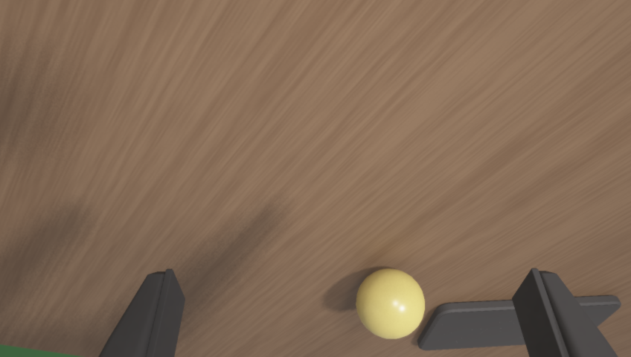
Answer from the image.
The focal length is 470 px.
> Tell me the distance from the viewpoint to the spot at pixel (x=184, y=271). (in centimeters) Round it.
Looks like 29 cm.
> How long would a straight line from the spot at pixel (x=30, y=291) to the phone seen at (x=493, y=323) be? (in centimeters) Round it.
About 33 cm, straight-line.
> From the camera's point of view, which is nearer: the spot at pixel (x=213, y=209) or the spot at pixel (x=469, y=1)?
That would be the spot at pixel (x=469, y=1).
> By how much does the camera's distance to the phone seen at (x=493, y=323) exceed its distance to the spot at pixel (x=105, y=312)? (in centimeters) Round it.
Estimated 5 cm.
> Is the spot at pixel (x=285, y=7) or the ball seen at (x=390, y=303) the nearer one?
The spot at pixel (x=285, y=7), it seems.
